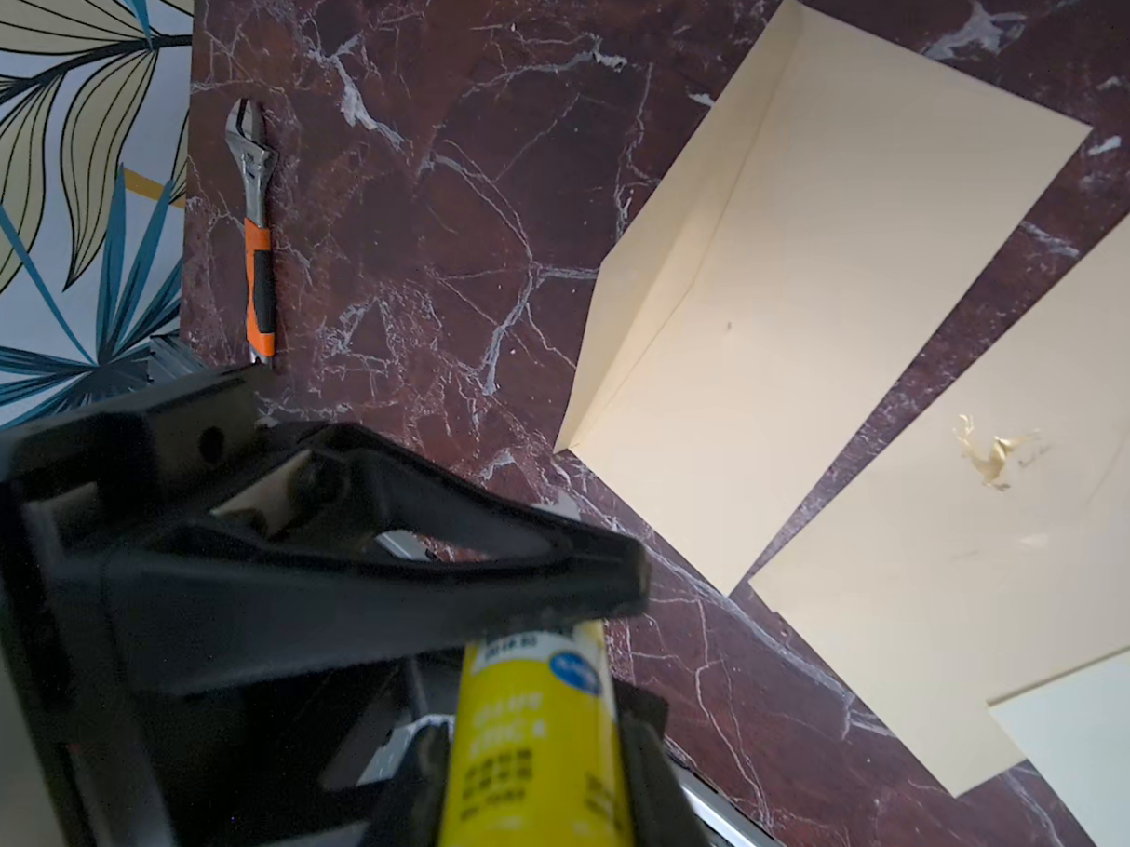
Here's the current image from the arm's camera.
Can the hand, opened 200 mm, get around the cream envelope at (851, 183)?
Yes.
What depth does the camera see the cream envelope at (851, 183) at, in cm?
About 25.1 cm.
